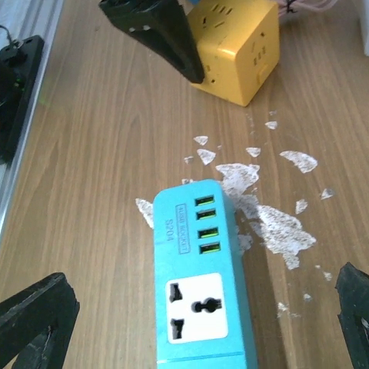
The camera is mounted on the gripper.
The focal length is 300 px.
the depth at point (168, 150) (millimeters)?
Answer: approximately 261 millimeters
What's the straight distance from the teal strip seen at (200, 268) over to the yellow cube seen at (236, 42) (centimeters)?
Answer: approximately 15.3 centimeters
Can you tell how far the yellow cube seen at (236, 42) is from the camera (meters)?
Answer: approximately 0.206 meters
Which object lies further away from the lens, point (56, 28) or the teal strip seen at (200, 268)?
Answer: point (56, 28)
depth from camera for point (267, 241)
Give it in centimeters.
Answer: approximately 19.7 centimeters
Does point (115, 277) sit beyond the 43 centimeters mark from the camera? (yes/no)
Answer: no
